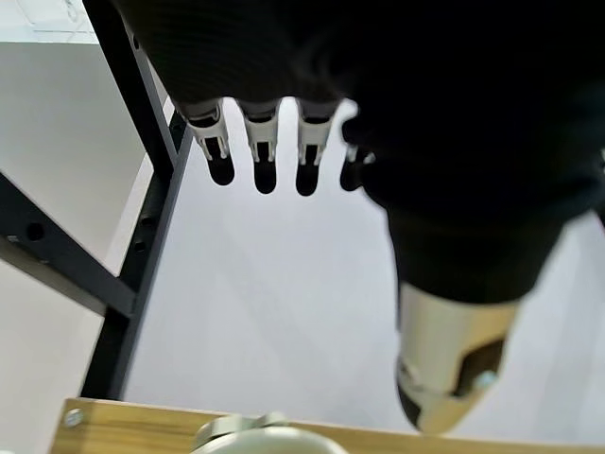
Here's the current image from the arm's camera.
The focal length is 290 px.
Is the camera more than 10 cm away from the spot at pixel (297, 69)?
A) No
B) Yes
A)
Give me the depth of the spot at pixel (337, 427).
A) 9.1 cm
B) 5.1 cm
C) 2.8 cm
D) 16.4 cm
D)
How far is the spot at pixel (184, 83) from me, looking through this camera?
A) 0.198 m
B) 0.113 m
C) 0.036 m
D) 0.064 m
D)
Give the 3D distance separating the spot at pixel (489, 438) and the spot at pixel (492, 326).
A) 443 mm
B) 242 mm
B)
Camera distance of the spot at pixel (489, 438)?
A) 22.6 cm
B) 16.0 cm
A)
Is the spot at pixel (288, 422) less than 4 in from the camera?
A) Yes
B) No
B)
